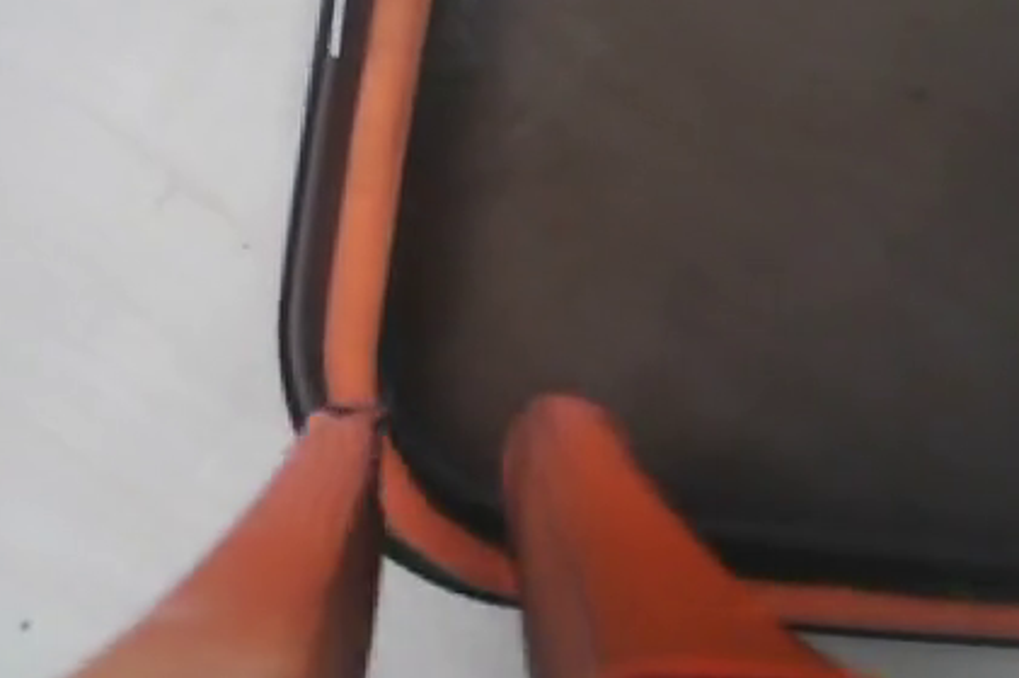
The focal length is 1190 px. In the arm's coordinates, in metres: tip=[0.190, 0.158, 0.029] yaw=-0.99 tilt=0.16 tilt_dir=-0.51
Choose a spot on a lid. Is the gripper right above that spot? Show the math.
Lid: at (780, 78)
Where the gripper would land: (409, 324)
Error right in the picture ≈ 0.051 m
Error up in the picture ≈ 0.032 m
Picture right, in the arm's axes = (cos(yaw), sin(yaw)) = (cos(-0.99), sin(-0.99)) = (0.549, -0.836)
Picture up, in the arm's axes = (-sin(yaw), cos(yaw)) = (0.836, 0.549)
Move = error right × picture right + error up × picture up = 0.051 × (0.549, -0.836) + 0.032 × (0.836, 0.549) = (0.055, -0.025) m
New position = tip + move = (0.190, 0.158) + (0.055, -0.025) = (0.245, 0.133) m
Distance to move = √(0.055² + (-0.025)²) = 0.060 m
Lined up (within 0.02 m)? 0.060 ≥ 0.02, so no
